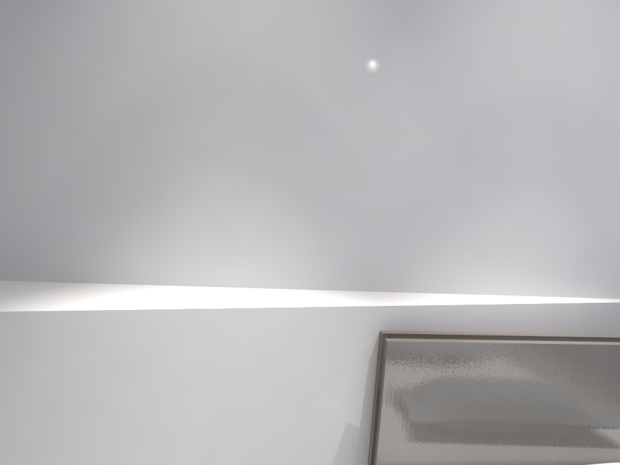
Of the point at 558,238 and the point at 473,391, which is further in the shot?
the point at 558,238

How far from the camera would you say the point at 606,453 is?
5.57 ft

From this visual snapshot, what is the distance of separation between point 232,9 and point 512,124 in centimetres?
92

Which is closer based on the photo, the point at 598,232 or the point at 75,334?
the point at 75,334

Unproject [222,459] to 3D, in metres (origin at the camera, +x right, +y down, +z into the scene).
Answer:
(-0.26, 0.67, 1.57)

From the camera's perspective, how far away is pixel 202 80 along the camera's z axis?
5.03ft

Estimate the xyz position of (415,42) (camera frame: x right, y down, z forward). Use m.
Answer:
(0.31, -0.56, 1.59)

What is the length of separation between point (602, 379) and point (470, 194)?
0.70m

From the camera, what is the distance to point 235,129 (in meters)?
1.57

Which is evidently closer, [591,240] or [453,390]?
[453,390]

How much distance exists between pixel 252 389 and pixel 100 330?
1.49ft

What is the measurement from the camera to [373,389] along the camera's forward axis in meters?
1.65

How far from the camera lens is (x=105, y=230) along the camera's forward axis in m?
1.58

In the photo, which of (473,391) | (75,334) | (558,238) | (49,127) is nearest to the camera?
(75,334)

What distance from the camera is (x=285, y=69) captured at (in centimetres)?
156

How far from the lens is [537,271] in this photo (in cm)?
180

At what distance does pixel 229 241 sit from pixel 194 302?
0.75ft

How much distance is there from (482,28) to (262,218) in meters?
0.87

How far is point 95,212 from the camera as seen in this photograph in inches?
61.7

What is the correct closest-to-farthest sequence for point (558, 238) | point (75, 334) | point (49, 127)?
point (75, 334), point (49, 127), point (558, 238)

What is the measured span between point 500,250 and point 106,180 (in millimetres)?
1252

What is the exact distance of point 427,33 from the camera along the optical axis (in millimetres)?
1592

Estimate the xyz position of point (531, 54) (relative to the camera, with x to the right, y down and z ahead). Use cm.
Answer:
(68, -55, 165)
